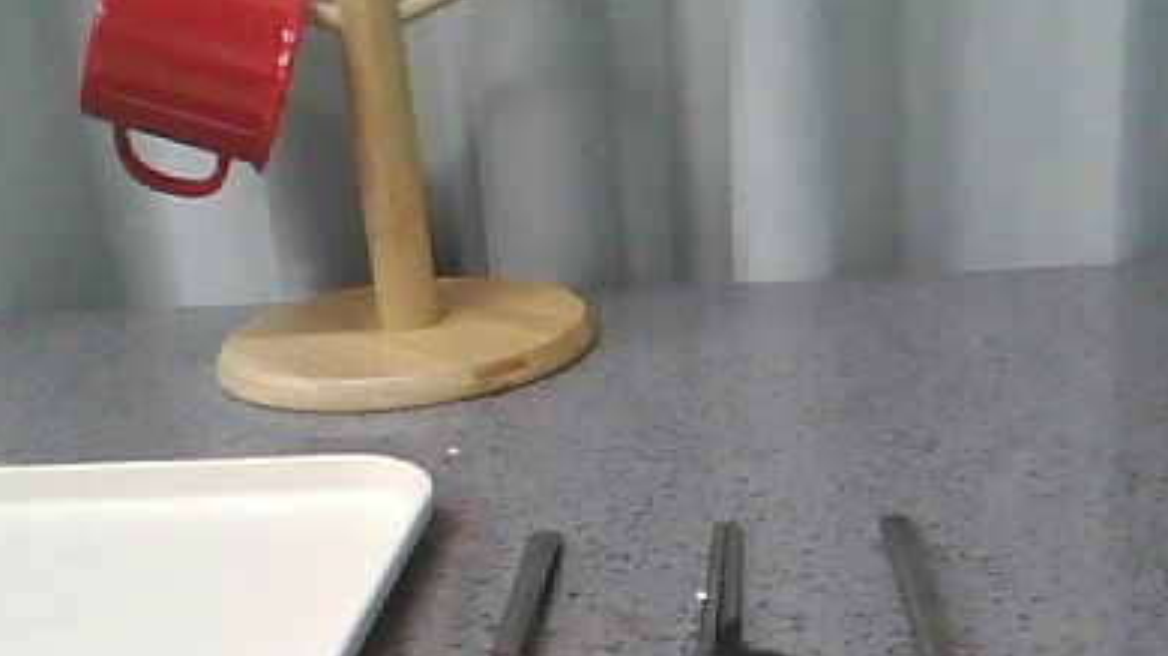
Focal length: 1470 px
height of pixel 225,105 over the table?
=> 10.9 centimetres.
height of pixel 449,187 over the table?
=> 4.8 centimetres.
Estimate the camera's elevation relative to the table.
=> 18.0 centimetres.
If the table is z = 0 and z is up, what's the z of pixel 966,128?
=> 6.3 centimetres.
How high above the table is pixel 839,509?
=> 0.0 centimetres.
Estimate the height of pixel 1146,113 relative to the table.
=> 6.6 centimetres.
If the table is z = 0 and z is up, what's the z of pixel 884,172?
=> 4.4 centimetres.
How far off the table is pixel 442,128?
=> 7.6 centimetres.
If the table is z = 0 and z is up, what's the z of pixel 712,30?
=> 11.3 centimetres.
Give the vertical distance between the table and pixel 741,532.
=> 0.0 centimetres.
